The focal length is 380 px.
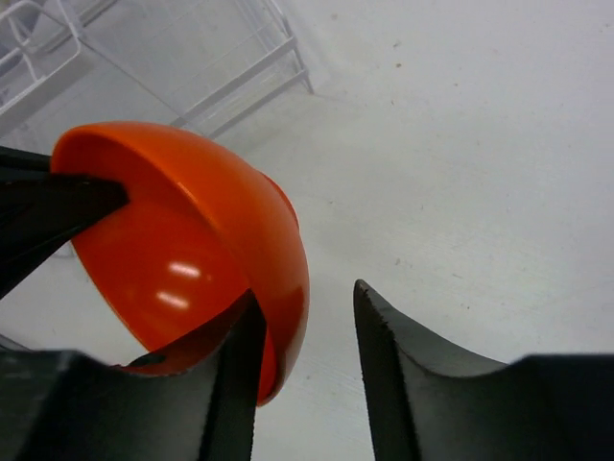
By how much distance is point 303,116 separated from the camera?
0.454 m

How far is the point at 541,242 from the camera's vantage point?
0.380 m

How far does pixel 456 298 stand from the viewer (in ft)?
1.277

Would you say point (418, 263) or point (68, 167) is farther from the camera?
point (418, 263)

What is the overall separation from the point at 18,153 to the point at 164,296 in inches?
3.11

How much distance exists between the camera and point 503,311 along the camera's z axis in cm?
37.8

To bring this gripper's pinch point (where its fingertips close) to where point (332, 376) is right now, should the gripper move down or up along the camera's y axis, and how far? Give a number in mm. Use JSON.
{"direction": "down", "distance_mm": 131}

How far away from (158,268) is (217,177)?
0.091 m

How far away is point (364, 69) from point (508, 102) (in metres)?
0.166

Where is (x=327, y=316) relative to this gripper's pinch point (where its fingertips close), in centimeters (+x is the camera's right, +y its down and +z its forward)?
(1.5, 6.9, 26.4)

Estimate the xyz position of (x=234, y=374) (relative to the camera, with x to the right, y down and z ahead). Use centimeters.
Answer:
(-1.9, 3.3, 8.9)

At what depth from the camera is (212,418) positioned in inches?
2.76

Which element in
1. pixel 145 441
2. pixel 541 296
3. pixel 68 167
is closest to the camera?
pixel 145 441

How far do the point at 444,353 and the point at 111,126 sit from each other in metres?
0.103

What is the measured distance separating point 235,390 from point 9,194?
0.096m

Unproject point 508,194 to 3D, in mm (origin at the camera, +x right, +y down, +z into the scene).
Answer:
(204, -44, 393)

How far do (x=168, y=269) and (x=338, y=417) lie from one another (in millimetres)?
299

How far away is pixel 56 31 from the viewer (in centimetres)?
51.7

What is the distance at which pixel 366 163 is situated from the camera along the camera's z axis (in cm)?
43.0

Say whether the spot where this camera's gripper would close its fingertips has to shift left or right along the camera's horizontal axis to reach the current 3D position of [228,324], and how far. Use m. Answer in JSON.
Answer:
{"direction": "left", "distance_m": 0.021}

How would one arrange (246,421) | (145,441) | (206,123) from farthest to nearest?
1. (206,123)
2. (246,421)
3. (145,441)

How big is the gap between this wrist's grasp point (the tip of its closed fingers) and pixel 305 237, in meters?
0.283

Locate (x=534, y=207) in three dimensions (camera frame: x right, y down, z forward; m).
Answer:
(0.227, -0.029, 0.386)

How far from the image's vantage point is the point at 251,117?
0.469 m

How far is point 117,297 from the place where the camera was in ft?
0.543

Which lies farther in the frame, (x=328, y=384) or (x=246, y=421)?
(x=328, y=384)

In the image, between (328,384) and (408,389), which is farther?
(328,384)
